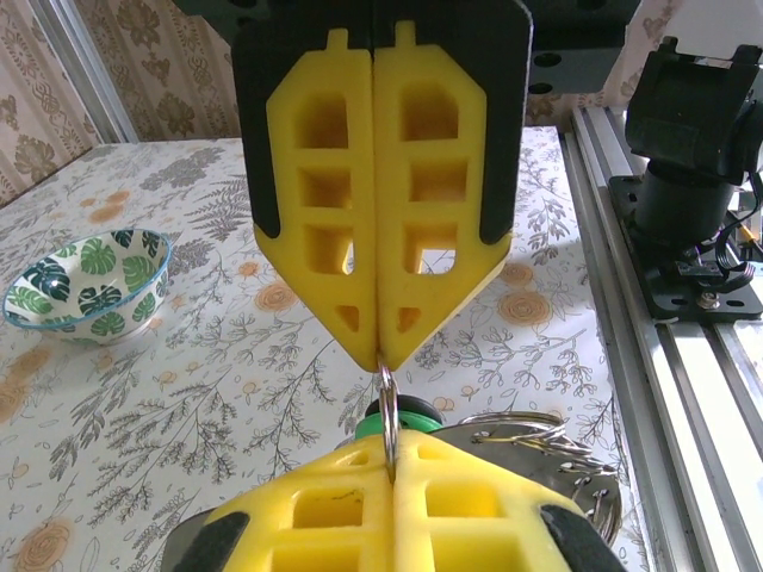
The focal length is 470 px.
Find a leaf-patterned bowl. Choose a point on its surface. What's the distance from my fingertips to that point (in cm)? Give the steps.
Where the fingertips would meet: at (394, 456), depth ≈ 9.4 cm
Leaf-patterned bowl: at (99, 288), depth ≈ 40.7 cm
Forward = object depth − fingertip depth = 40.7 − 9.4 = 31.3 cm
Right of the fingertips ≈ -25.4 cm
Down from the fingertips ≈ -3.2 cm
Total distance = √(forward² + right² + down²) = √(31.3² + (-25.4)² + (-3.2)²) = 40.4 cm
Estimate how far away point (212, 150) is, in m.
0.67
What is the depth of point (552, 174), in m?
0.50
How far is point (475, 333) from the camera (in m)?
0.34
